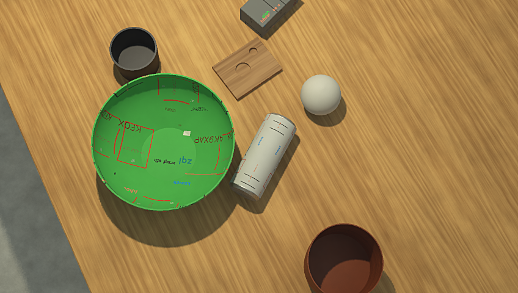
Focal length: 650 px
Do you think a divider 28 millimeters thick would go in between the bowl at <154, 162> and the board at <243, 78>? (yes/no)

Yes

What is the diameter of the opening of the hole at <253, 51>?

Approx. 14 millimeters

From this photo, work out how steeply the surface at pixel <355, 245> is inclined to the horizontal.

Approx. 1°

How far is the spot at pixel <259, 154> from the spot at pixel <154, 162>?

Approx. 171 millimeters

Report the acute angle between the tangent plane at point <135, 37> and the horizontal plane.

Approx. 87°

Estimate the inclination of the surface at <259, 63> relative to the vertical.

Approx. 90°

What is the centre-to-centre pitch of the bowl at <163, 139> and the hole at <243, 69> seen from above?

Approx. 185 millimeters

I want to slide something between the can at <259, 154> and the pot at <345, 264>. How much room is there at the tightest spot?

Approx. 102 millimeters

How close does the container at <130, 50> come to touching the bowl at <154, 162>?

Approx. 27 millimeters

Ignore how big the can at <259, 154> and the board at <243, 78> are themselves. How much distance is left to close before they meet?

Approx. 57 millimeters

